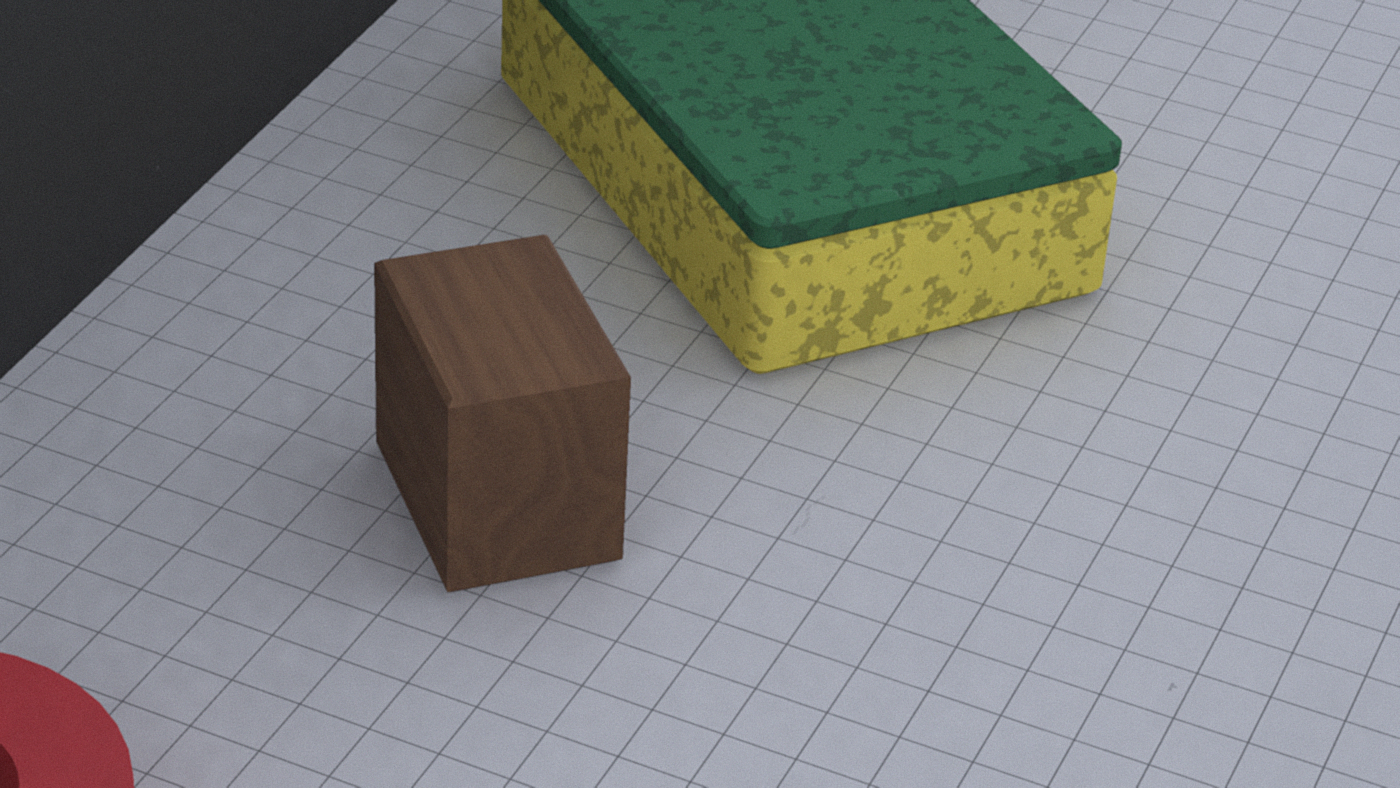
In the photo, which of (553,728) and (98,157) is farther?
(98,157)

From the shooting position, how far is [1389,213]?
61.8 centimetres

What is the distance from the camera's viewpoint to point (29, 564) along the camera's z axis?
1.688 feet

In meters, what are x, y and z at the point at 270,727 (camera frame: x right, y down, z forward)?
(-0.063, 0.049, 0.487)

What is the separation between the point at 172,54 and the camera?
58.1cm

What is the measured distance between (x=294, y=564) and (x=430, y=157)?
0.123m

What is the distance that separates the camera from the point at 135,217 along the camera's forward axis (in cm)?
58.4

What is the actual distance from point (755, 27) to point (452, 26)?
85mm

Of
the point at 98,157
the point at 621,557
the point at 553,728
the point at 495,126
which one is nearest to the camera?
the point at 553,728

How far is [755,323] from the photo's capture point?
0.558 meters

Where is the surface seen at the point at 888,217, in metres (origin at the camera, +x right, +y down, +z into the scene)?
(0.032, -0.030, 0.556)

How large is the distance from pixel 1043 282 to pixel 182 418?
15.2 centimetres

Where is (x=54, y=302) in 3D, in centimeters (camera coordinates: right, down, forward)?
(-11.1, -1.6, 56.4)

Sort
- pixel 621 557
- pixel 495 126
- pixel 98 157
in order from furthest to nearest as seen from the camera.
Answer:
pixel 495 126, pixel 98 157, pixel 621 557

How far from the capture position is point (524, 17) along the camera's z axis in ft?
2.038

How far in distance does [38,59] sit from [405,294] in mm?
77

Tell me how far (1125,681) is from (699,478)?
0.264 ft

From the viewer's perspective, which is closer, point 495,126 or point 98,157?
point 98,157

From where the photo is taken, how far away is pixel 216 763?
1.574 ft

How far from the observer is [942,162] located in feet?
1.849

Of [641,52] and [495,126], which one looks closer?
[641,52]

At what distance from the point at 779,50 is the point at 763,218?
5.6cm

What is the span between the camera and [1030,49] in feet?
2.173
